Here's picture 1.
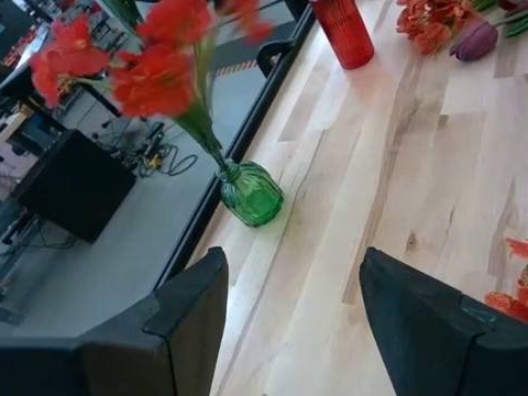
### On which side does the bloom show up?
right

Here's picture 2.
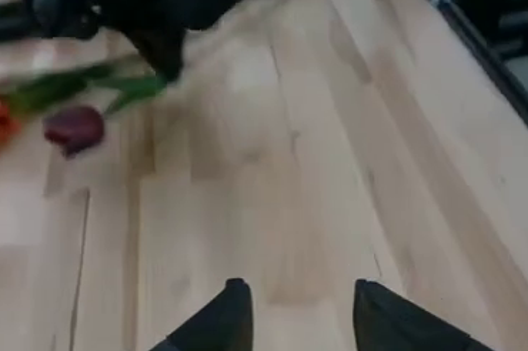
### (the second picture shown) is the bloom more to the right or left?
left

